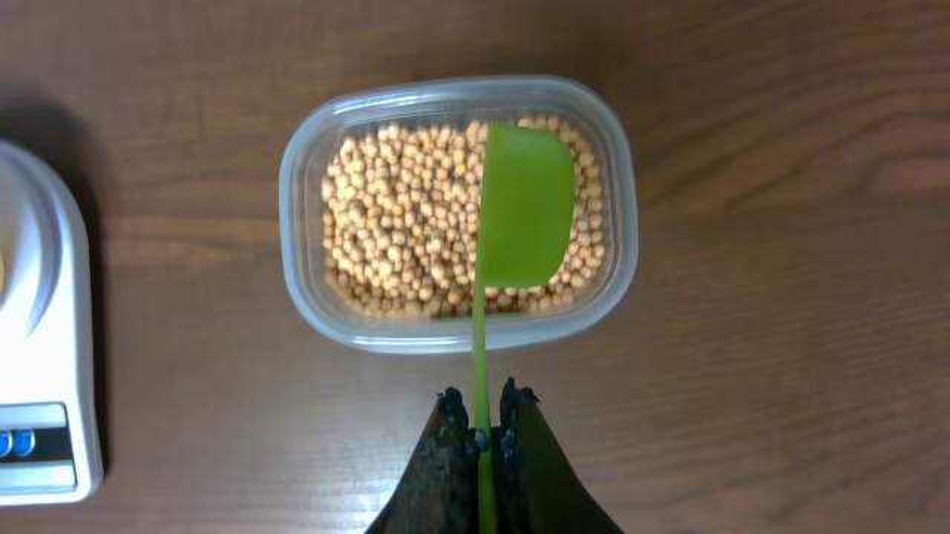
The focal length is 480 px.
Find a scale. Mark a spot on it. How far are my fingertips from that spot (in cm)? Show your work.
Where the fingertips would meet: at (469, 441), depth: about 9.5 cm
Scale: at (51, 457), depth: about 28.0 cm
Ahead = object depth - fingertip depth = 28.0 - 9.5 = 18.5 cm
Right of the fingertips: about -24.5 cm
Down from the fingertips: about 7.9 cm
Distance = sqrt(ahead^2 + right^2 + down^2) = sqrt(18.5^2 + (-24.5)^2 + 7.9^2) = 31.7 cm
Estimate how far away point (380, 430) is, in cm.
28.6
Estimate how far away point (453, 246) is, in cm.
24.1
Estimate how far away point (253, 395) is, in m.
0.291
